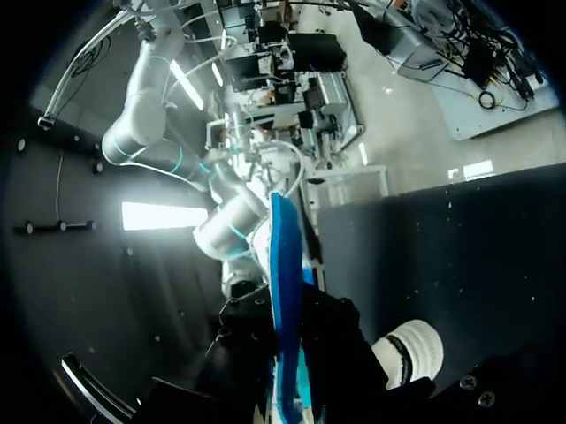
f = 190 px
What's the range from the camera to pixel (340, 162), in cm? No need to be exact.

about 225 cm

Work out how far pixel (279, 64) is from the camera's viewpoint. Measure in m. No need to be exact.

about 1.46 m

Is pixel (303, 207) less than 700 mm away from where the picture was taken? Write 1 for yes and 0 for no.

0

